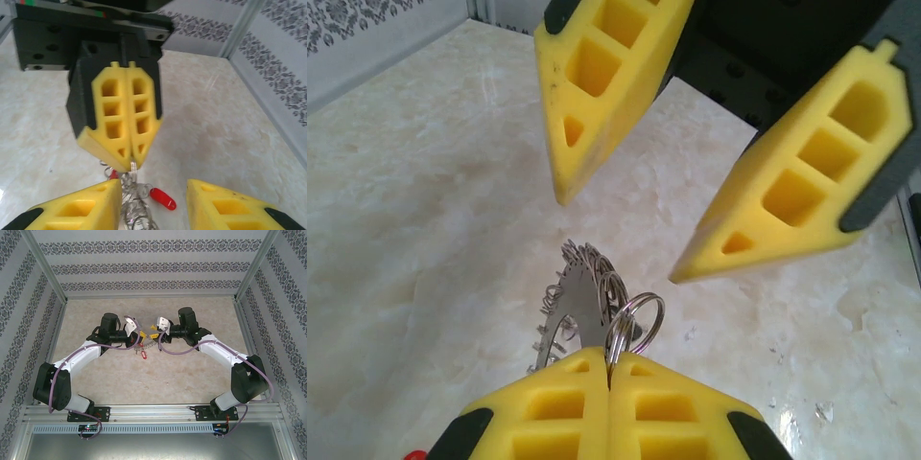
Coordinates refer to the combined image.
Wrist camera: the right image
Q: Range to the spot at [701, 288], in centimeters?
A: Estimated at 34.8 centimeters.
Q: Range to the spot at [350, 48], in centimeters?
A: Estimated at 51.0 centimeters.
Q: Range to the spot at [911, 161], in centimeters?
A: Estimated at 7.7 centimeters.
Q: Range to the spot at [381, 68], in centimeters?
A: Estimated at 53.5 centimeters.
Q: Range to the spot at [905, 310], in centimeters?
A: Estimated at 35.9 centimeters.
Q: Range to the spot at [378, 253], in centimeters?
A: Estimated at 33.3 centimeters.
